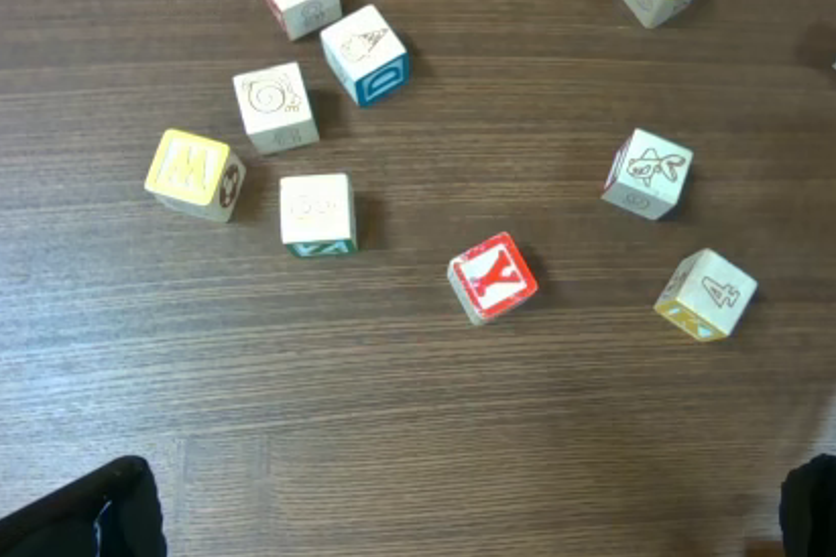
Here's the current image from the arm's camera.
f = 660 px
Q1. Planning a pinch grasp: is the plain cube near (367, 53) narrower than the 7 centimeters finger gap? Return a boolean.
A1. true

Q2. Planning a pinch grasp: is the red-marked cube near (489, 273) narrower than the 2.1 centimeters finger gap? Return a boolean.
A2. false

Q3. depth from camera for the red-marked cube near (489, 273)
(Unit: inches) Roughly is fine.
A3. About 11 inches from the camera.

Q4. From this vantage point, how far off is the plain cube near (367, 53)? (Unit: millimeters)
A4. 309 millimeters, roughly.

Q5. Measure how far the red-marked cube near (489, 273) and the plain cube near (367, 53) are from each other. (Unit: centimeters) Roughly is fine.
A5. The distance is about 12 centimeters.

